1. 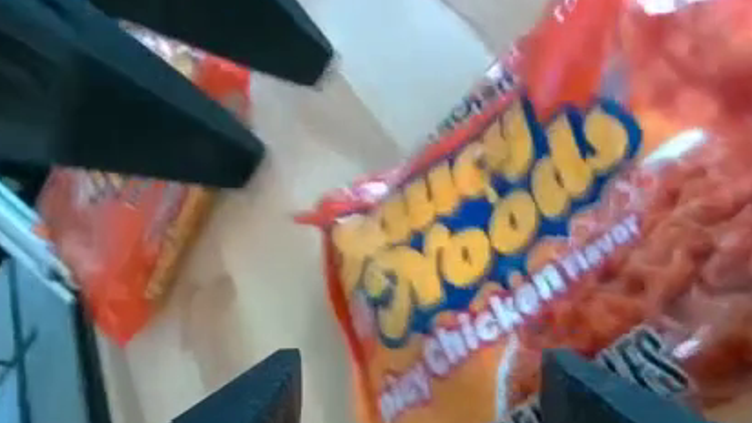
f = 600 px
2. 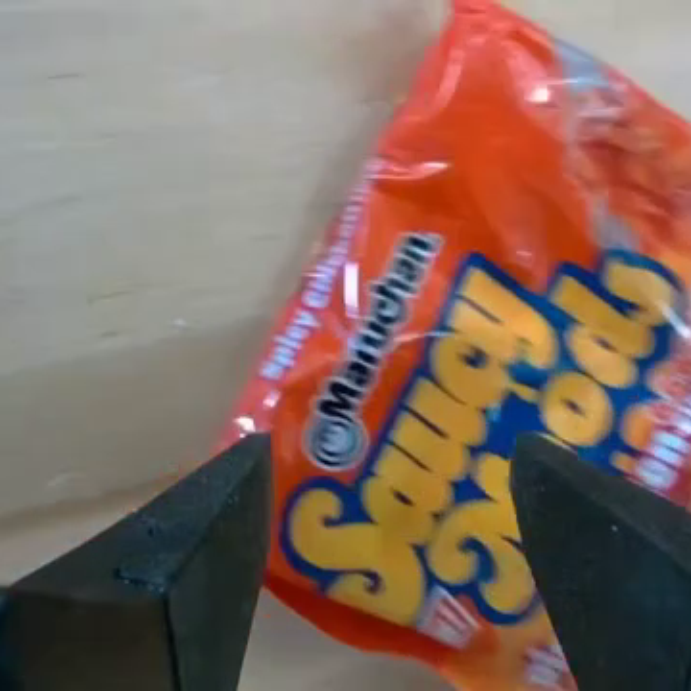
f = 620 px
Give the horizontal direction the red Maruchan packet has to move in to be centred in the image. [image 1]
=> left
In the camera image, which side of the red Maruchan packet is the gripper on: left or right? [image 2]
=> left
